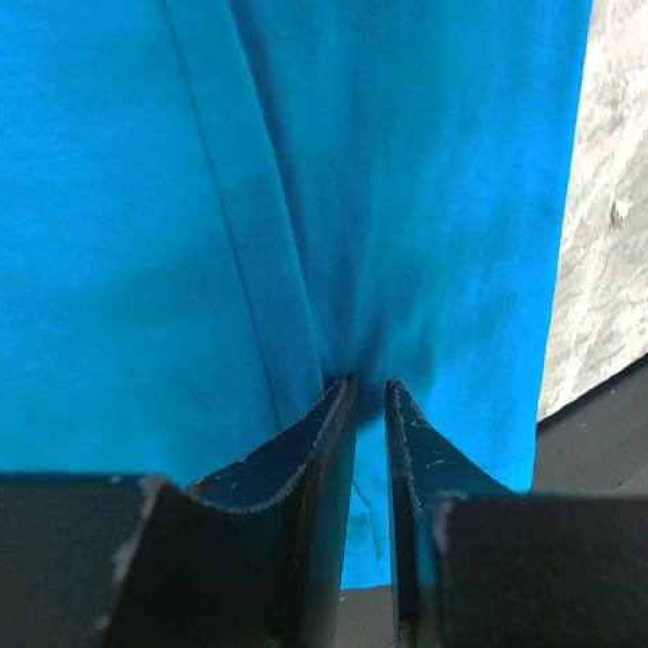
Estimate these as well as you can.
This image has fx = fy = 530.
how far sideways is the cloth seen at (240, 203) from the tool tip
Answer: 2.7 centimeters left, roughly.
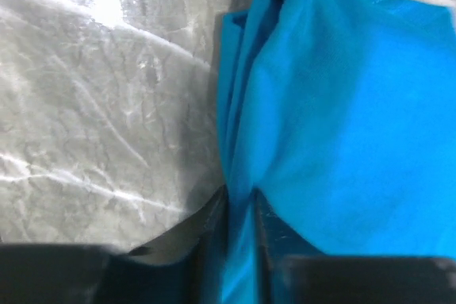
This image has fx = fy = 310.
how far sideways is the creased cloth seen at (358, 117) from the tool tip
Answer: 5.6 centimeters right, roughly.
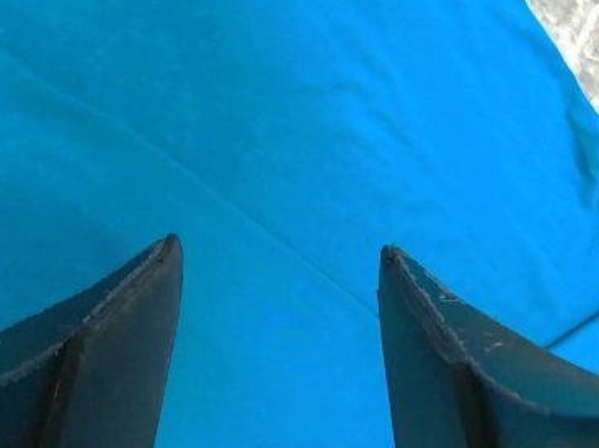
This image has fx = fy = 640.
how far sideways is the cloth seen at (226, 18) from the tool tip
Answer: 2.9 centimeters left, roughly.
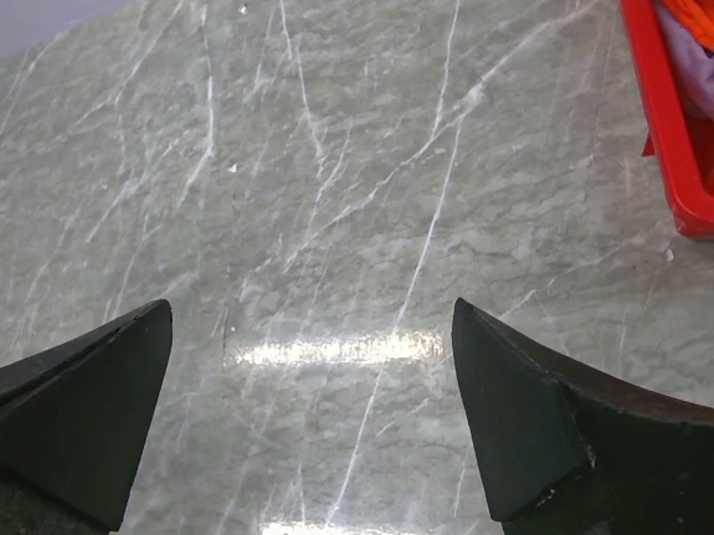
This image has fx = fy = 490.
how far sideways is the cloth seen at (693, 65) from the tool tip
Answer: 22.0 centimeters right, roughly.
